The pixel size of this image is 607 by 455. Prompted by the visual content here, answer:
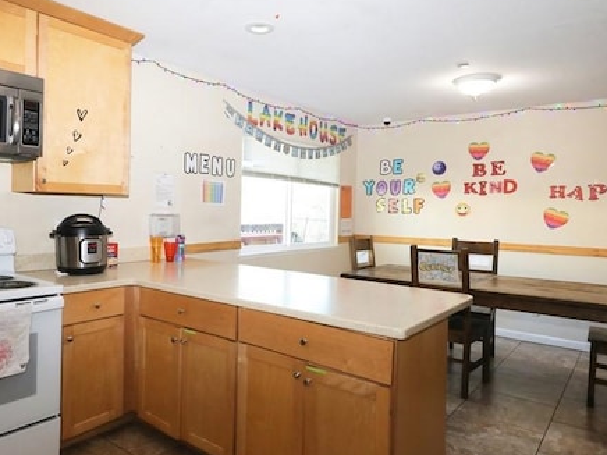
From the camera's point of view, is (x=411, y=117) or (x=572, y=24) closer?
(x=572, y=24)

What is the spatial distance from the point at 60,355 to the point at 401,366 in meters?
1.64

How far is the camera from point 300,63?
10.5ft

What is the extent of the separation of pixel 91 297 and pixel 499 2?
2530mm

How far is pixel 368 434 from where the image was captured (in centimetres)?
160

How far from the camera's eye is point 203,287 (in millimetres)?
2228

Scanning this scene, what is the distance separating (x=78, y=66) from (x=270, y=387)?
201cm

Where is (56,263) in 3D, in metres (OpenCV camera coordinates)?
(-1.43, 0.21, 2.62)

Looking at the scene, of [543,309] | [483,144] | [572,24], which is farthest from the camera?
[483,144]

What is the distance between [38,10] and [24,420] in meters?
2.00

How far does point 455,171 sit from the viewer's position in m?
4.72

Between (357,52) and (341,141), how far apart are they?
217 centimetres

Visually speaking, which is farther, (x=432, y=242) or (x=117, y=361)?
(x=432, y=242)

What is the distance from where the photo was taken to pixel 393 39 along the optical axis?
8.94 feet

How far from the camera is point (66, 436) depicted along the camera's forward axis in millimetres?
2235

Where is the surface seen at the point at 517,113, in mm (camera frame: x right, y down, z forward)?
(2094, -1119, 4355)

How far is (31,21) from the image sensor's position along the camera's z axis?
2.29m

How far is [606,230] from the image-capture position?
398cm

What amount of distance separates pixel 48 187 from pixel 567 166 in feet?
13.7

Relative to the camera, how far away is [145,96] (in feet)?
10.3

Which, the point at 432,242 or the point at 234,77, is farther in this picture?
the point at 432,242

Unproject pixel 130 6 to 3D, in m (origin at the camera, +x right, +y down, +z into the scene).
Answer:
(-0.91, -1.16, 2.35)

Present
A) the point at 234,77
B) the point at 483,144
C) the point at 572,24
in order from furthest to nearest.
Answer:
the point at 483,144, the point at 234,77, the point at 572,24
